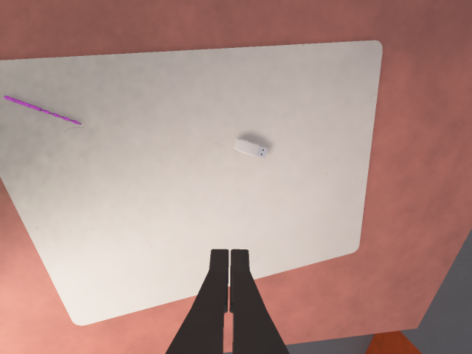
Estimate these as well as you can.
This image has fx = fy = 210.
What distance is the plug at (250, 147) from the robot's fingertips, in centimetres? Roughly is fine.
14cm.
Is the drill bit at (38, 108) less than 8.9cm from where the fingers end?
No.
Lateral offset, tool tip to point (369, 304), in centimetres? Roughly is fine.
Right by 26cm.
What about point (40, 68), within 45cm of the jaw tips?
Yes.
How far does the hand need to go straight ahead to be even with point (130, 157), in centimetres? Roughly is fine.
12cm.
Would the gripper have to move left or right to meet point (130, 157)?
Left.
